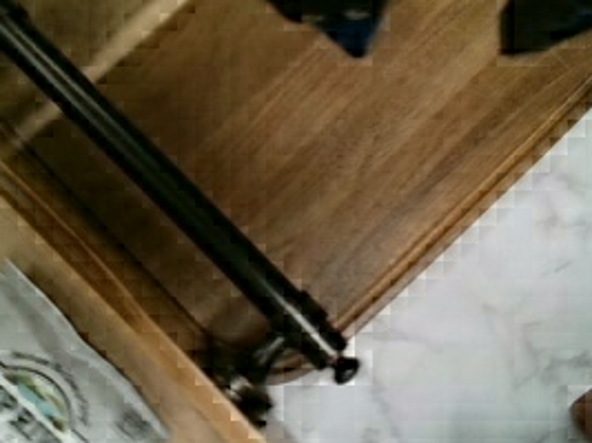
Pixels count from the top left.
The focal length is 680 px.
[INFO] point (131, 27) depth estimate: 0.426 m
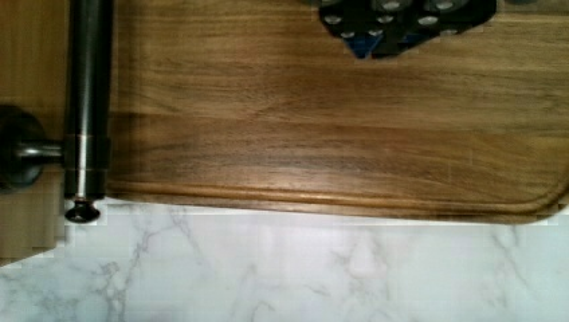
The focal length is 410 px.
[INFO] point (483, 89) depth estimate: 0.298 m
